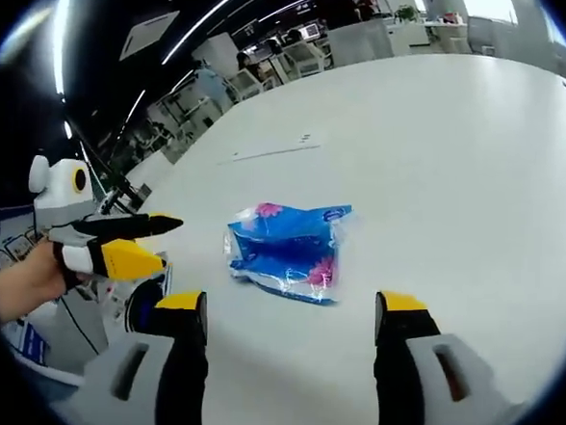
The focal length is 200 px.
depth of the spot at (321, 354)
a) 20 inches
b) 10 inches
c) 37 inches
d) 5 inches
Answer:
d)
Looking at this photo, what's the depth of the spot at (296, 289)?
a) 4 inches
b) 15 inches
c) 31 inches
d) 7 inches
Answer:
d)
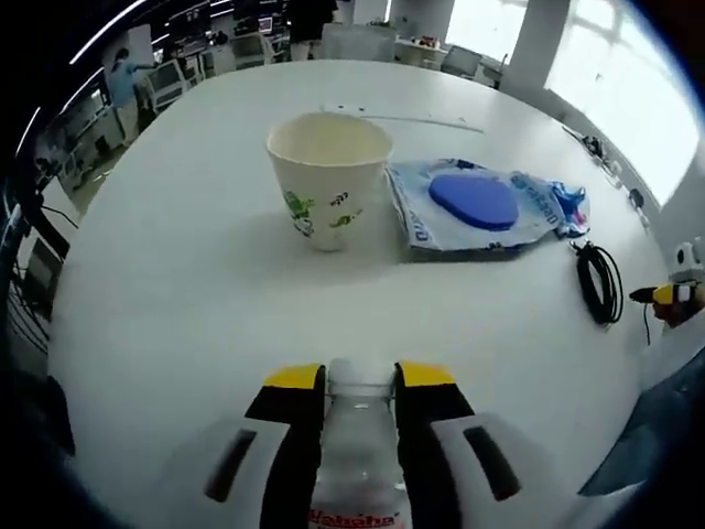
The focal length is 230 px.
depth of the spot at (451, 258)
a) 7 inches
b) 4 inches
Answer:
a)
Looking at this photo, what's the depth of the spot at (289, 177)?
a) 4 inches
b) 2 inches
Answer:
a)
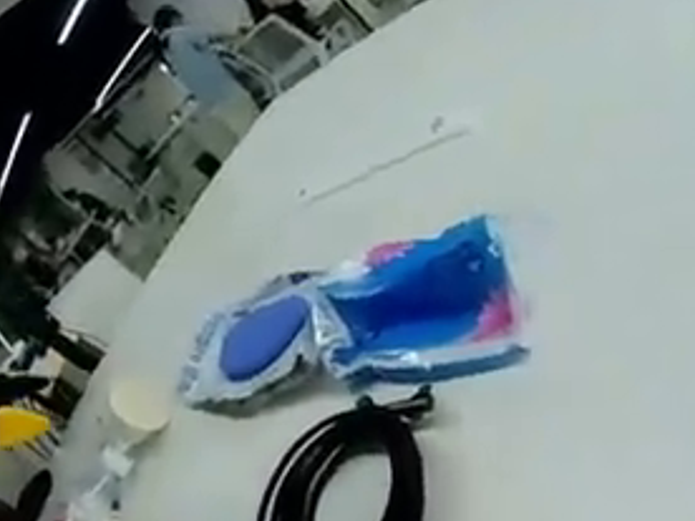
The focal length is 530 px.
depth of the spot at (217, 132)
a) 270 inches
b) 184 inches
c) 125 inches
Answer:
b)
Looking at this photo, what's the depth of the spot at (187, 290)?
a) 29 inches
b) 51 inches
Answer:
a)
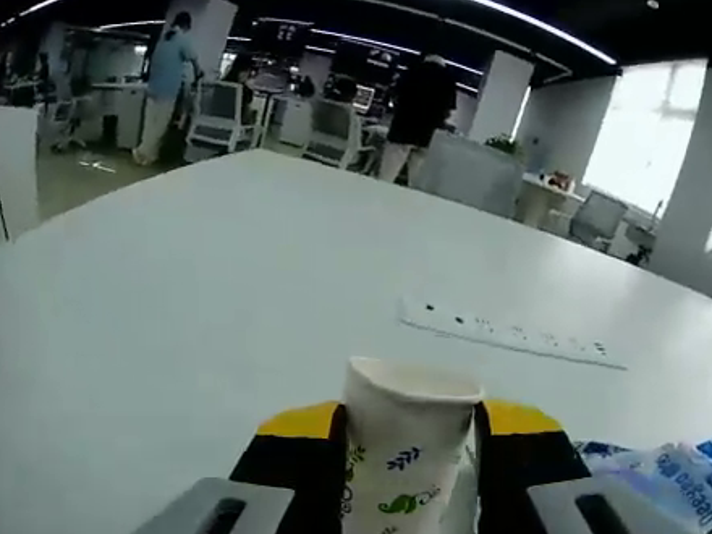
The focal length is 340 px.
depth of the spot at (152, 250)
a) 7 inches
b) 4 inches
c) 23 inches
d) 13 inches
Answer:
d)
Looking at this photo, what's the depth of the spot at (628, 154)?
a) 223 inches
b) 50 inches
c) 469 inches
d) 106 inches
Answer:
d)
